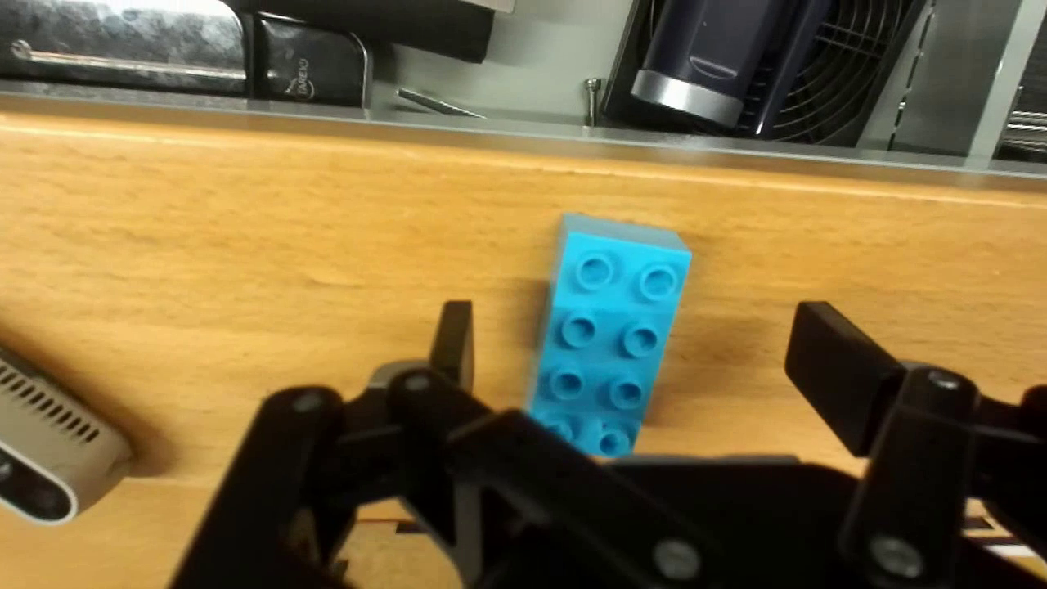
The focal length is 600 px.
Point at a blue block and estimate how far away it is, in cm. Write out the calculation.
Location: (609, 343)
Endpoints: (544, 326), (664, 349)
Span in pixels = √((664 - 544)² + (349 - 326)²) = 122 px
True span ≈ 3.2 cm
Depth = focal length · true span / span in pixels = 600 · 3.2 / 122 = 15.7 cm
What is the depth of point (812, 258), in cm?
16.9
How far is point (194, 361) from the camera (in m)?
0.182
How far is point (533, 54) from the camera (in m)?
0.286
